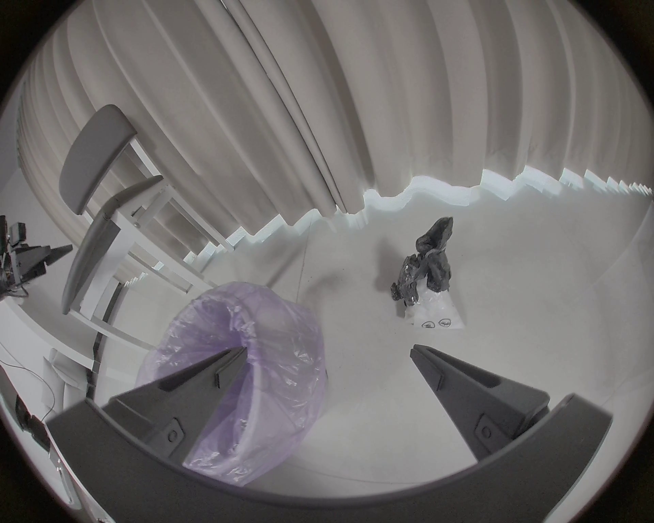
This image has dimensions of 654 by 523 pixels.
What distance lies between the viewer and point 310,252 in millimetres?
545

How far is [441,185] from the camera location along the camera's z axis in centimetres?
48.0

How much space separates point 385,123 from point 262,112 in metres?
0.29

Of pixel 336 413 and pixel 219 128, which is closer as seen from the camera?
pixel 336 413

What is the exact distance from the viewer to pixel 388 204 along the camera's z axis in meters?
0.54

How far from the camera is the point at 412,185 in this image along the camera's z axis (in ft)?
1.79

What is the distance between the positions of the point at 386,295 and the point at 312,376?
27.0 cm

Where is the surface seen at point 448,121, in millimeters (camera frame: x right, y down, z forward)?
(305, -352, 312)

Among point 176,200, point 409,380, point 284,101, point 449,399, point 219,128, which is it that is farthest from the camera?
point 176,200

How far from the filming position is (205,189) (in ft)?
2.01

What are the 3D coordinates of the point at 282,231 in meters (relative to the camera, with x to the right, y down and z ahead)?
(-0.172, -0.122, 0.681)

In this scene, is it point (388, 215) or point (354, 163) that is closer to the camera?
point (354, 163)

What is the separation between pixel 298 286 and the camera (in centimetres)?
48.6

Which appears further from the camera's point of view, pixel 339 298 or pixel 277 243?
pixel 277 243

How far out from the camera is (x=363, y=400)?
27.1 cm

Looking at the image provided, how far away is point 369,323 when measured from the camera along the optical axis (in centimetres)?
35.6

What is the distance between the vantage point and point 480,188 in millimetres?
434

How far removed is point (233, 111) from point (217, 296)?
18.32 inches

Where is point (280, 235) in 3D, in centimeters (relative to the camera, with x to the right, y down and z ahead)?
(-17.8, -10.4, 66.8)

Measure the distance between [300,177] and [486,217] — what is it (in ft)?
1.77

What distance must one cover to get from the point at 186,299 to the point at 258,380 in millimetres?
821

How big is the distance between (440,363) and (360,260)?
0.40m

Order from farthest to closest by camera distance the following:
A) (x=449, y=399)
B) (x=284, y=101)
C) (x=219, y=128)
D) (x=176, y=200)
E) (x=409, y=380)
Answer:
(x=176, y=200) → (x=219, y=128) → (x=284, y=101) → (x=409, y=380) → (x=449, y=399)
